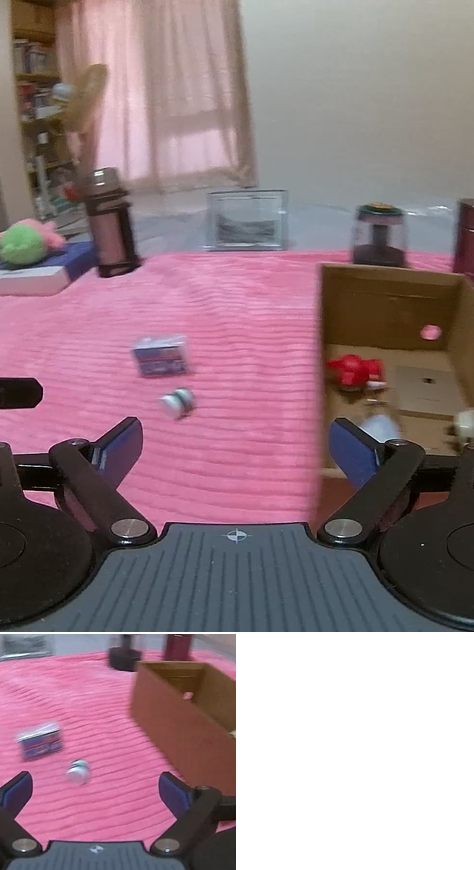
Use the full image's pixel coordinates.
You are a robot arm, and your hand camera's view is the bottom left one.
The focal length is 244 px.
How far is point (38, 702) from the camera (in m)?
0.588
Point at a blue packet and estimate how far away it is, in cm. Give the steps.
Location: (40, 741)
Edge pixels: (20, 748), (60, 734)
Apparent span = √((60 − 20)² + (748 − 734)²) = 42 px
Real span ≈ 7.8 cm
Distance from the camera = focal length × real span ÷ apparent span = 244 × 7.8 ÷ 42 = 45.3 cm
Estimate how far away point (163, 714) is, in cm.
43.8
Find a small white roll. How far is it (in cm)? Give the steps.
Location: (79, 772)
Edge pixels: (73, 783), (85, 760)
Apparent span = √((85 − 73)² + (783 − 760)²) = 26 px
Real span ≈ 4.3 cm
Distance from the camera = focal length × real span ÷ apparent span = 244 × 4.3 ÷ 26 = 40.4 cm
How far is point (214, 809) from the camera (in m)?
0.079
